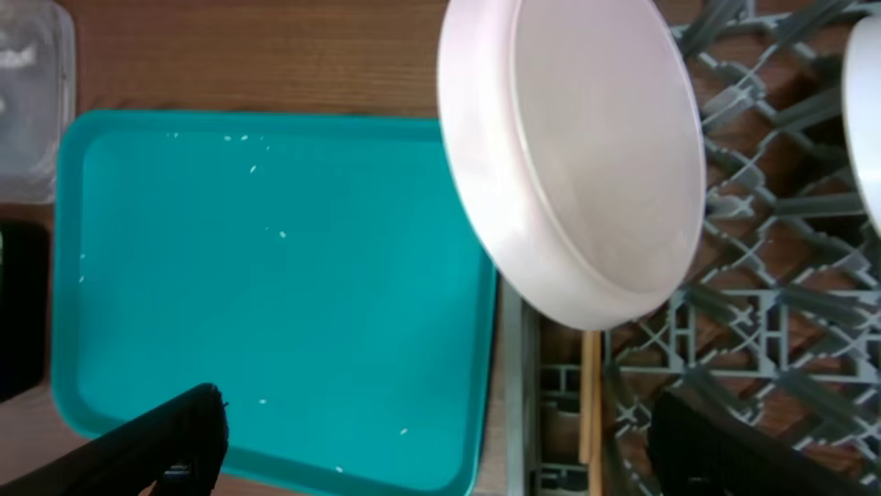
How far should the end effector advance along its axis to be level with the teal tray at x=277, y=273?
A: 18.9 inches
B: 35.1 inches
C: 5.5 inches
D: 10.2 inches
-> D: 10.2 inches
How far ahead along the tool axis is the white bowl at x=570, y=121 from the TCP?
A: 0.9 inches
B: 8.7 inches
C: 2.0 inches
D: 4.1 inches
-> D: 4.1 inches
Determine whether the white bowl at x=570, y=121 is positioned to the right of the gripper in the frame.
A: Yes
B: No
-> A: Yes
Which way to the teal tray at x=277, y=273 from the tool tip, left or right?
A: left
B: right
-> A: left
